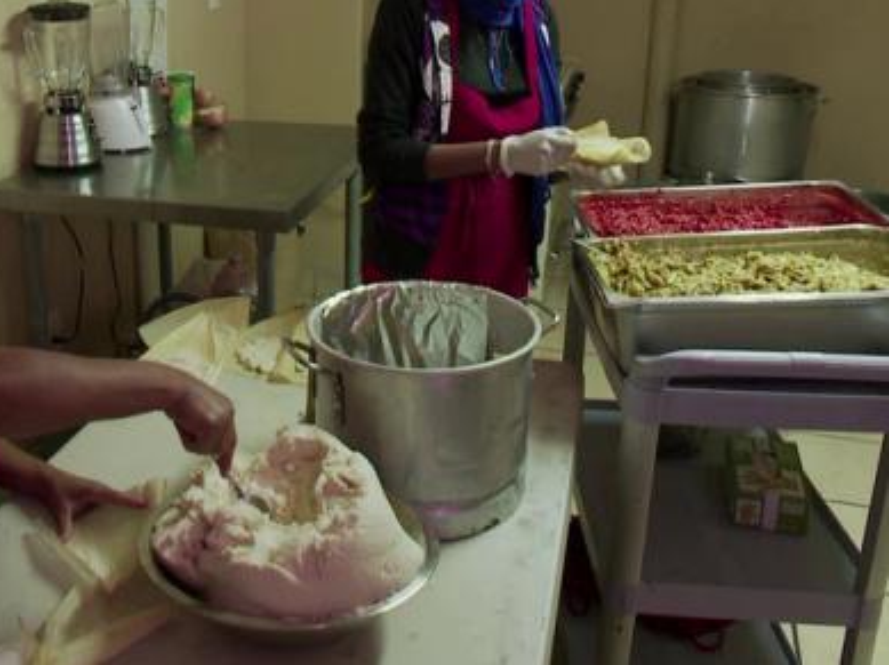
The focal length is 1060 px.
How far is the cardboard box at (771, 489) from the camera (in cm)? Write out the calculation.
Opposite edges: (767, 430), (767, 532)
Physical size ≈ 15.4 cm
Size in pixels = 532 - 430 = 102 px
Depth = focal length · physical size / size in pixels = 1060 · 15.4 / 102 = 160.0 cm
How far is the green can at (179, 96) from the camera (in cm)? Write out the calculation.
Opposite edges: (181, 71), (180, 129)
Physical size ≈ 15.4 cm
Size in pixels = √((181 - 180)² + (129 - 71)²) = 58 px
Depth = focal length · physical size / size in pixels = 1060 · 15.4 / 58 = 281.4 cm
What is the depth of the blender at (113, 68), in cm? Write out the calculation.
Opposite edges: (95, 3), (129, 153)
Physical size ≈ 36.8 cm
Size in pixels = √((129 - 95)² + (153 - 3)²) = 154 px
Depth = focal length · physical size / size in pixels = 1060 · 36.8 / 154 = 253.3 cm
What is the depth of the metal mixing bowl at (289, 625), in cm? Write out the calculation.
Opposite edges: (141, 564), (440, 553)
Physical size ≈ 25.9 cm
Size in pixels = √((440 - 141)² + (564 - 553)²) = 299 px
Depth = focal length · physical size / size in pixels = 1060 · 25.9 / 299 = 91.8 cm
